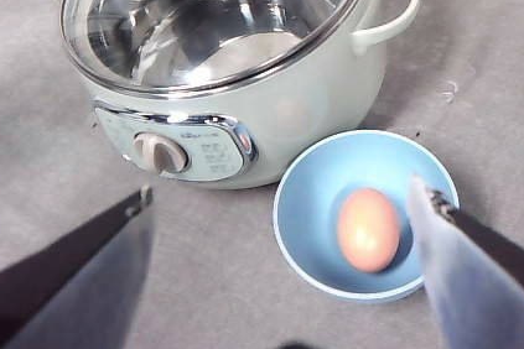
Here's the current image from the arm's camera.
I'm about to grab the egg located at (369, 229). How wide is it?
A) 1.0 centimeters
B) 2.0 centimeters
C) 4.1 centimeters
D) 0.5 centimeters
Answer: C
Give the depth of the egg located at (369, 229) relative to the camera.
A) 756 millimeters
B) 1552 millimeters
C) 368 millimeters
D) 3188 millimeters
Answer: C
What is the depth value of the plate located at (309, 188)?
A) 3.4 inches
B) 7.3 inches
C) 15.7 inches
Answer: C
